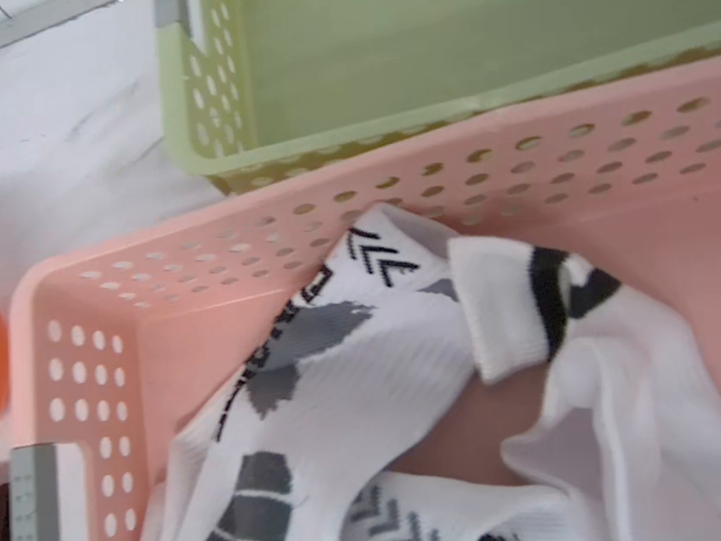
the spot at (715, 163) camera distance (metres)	0.245
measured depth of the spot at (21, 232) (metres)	0.304
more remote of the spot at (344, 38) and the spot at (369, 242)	spot at (344, 38)
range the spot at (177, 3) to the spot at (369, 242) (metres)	0.118
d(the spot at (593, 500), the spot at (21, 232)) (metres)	0.299
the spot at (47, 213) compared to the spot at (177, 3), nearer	spot at (177, 3)
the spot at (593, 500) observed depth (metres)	0.202
